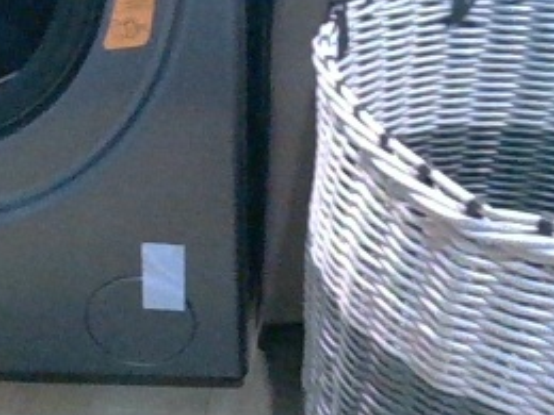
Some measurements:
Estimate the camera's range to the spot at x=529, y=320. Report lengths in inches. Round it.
~16 in
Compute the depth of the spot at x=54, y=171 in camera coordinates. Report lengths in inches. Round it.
~29 in
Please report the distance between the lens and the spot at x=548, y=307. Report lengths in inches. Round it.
~16 in
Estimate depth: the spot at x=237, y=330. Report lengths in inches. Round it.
~31 in
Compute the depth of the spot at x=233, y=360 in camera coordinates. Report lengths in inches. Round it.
~32 in
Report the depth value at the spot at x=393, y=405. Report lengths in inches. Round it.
~20 in
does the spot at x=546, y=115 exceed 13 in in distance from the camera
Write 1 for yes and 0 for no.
1
